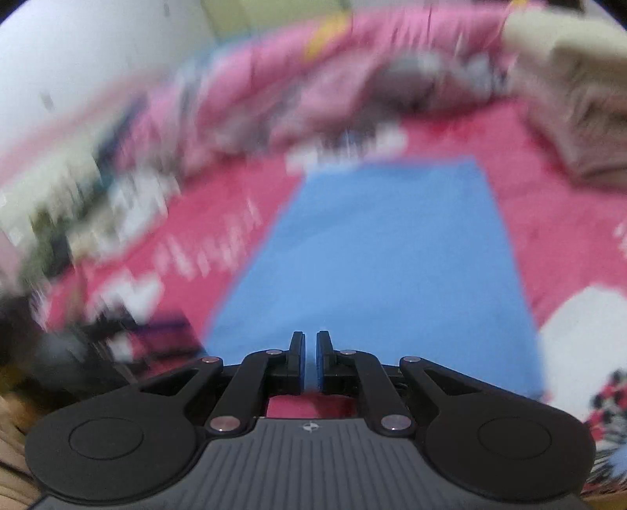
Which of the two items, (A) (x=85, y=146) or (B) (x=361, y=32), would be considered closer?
(B) (x=361, y=32)

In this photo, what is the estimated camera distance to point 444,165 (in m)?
0.308

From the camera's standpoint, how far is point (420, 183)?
29.4 centimetres

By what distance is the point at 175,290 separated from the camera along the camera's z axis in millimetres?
328

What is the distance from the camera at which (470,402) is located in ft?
0.202

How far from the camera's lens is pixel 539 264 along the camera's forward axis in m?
0.181

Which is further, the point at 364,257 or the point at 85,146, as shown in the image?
the point at 85,146

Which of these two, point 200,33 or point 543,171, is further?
point 200,33

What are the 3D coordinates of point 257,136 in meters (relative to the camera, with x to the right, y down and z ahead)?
(-0.128, -0.316, 0.644)

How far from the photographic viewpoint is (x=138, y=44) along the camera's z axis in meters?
1.265

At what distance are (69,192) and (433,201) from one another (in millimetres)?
1135

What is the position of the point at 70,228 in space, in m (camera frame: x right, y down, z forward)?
(-0.768, -0.126, 0.697)

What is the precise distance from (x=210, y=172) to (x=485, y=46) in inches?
29.72

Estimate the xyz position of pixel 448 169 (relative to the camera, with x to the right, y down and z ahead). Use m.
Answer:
(0.161, -0.115, 0.301)

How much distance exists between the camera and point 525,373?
0.398 ft

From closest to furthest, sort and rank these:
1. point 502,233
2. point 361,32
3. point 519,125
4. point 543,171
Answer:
point 502,233 < point 543,171 < point 519,125 < point 361,32

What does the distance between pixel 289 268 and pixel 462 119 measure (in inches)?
18.39

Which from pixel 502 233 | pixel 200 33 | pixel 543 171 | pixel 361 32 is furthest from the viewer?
pixel 200 33

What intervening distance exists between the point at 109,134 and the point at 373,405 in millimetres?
913

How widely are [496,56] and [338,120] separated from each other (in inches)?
17.12

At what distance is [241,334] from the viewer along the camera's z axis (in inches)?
8.37

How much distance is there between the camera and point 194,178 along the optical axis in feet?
2.316

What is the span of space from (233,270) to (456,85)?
19.98 inches
